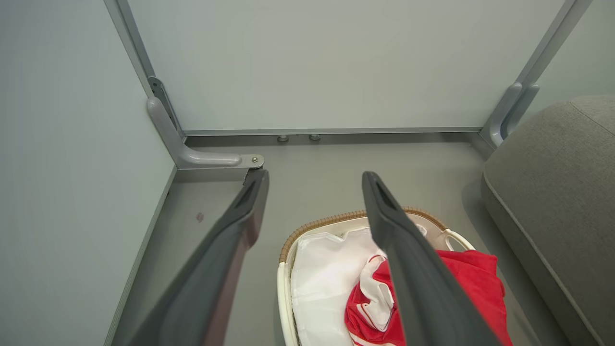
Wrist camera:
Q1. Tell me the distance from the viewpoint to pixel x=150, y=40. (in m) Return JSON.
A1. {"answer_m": 0.483}

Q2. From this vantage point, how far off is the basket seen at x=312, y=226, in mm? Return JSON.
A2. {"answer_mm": 395}

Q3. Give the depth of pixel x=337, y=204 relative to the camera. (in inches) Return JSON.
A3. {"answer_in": 24.0}

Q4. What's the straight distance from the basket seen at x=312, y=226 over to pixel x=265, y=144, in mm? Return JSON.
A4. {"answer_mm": 426}

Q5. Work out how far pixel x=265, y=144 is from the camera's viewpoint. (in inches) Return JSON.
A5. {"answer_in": 29.8}

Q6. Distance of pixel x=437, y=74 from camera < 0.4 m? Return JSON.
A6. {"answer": false}

